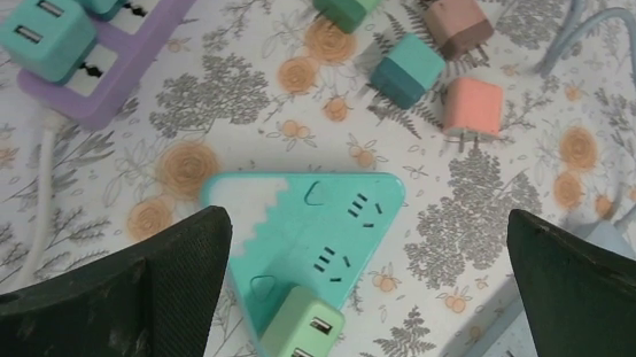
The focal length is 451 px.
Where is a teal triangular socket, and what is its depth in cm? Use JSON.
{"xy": [310, 229], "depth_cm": 28.7}
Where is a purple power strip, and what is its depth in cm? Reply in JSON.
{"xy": [127, 55], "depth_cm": 28.8}
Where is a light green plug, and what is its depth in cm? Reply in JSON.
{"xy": [301, 334], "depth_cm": 23.5}
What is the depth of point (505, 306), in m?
0.355
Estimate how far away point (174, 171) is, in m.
0.311
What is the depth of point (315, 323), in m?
0.244
